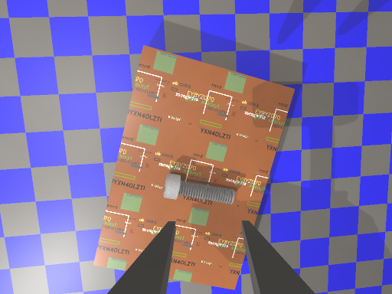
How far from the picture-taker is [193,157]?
21.1 centimetres

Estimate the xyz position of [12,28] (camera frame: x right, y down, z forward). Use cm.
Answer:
(-13.9, -9.0, 20.4)

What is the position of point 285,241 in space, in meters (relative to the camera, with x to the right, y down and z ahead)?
(0.084, 0.089, 0.254)

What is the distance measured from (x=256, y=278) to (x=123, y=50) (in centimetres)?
18.9

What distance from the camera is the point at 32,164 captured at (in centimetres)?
22.0

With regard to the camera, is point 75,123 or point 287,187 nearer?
point 75,123

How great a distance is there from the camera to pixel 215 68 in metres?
0.20

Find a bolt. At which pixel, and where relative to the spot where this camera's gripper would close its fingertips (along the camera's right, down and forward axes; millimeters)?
(196, 190), offset (-6, -6, 69)

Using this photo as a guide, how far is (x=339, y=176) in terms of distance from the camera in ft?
0.82

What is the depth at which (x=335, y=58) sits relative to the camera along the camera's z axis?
9.16 inches

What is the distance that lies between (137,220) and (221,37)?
164 mm

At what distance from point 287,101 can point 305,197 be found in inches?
3.78

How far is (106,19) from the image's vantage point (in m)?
0.21

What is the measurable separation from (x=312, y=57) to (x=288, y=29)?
32mm

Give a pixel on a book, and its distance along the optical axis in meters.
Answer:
(200, 147), 0.211 meters

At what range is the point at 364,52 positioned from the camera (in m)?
0.23

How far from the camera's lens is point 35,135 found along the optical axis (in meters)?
0.22
